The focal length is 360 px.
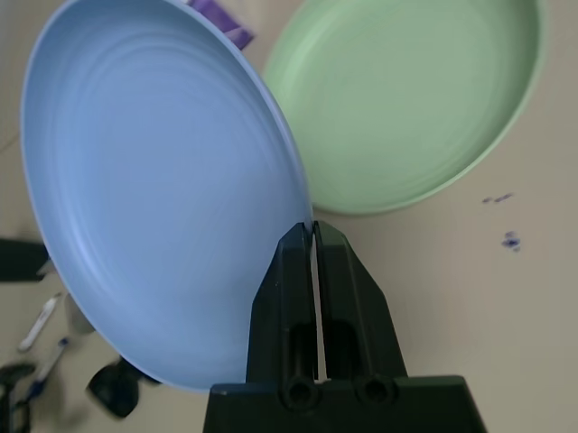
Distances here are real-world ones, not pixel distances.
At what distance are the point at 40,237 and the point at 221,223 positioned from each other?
0.490 meters

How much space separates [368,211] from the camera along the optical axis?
0.832ft

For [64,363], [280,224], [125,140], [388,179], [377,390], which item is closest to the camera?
[377,390]

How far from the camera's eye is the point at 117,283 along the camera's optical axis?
21.2 cm

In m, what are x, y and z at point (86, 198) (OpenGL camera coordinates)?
(-0.116, 0.011, -0.206)

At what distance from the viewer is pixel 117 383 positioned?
1.200ft

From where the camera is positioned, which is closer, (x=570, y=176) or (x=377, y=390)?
(x=377, y=390)

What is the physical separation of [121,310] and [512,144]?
10.23 inches

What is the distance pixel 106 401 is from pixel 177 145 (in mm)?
331

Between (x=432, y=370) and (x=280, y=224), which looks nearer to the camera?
(x=280, y=224)

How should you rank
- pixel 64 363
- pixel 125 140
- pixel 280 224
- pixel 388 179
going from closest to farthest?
pixel 280 224 < pixel 125 140 < pixel 388 179 < pixel 64 363

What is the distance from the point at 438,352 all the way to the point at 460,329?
0.064 feet

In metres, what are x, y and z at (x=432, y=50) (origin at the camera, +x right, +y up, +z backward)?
(0.105, 0.117, -0.249)

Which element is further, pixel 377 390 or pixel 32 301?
pixel 32 301

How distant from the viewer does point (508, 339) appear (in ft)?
0.658

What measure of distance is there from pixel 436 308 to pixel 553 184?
0.100 meters

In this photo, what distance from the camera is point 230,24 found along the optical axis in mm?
354

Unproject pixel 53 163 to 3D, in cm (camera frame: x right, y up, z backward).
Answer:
(-13.3, 3.0, -20.2)

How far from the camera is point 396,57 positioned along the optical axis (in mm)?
264

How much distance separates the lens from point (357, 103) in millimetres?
278

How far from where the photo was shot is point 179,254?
188 millimetres

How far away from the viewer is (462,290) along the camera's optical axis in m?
0.218

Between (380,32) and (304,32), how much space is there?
0.066 m
